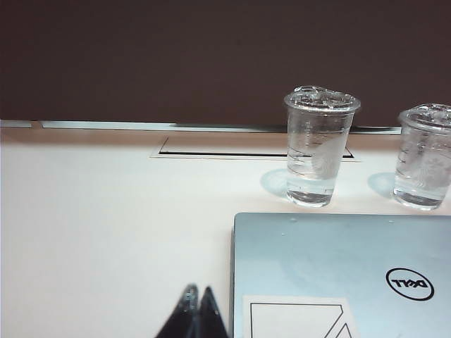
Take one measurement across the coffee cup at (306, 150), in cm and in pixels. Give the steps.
Actual span ≈ 16.4 cm
Endpoints: (291, 201), (326, 89)
Apparent span = √((326 - 291)² + (201 - 89)²) = 117 px
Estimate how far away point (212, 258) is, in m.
0.358
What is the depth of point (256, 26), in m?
0.633
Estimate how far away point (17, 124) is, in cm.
76.0
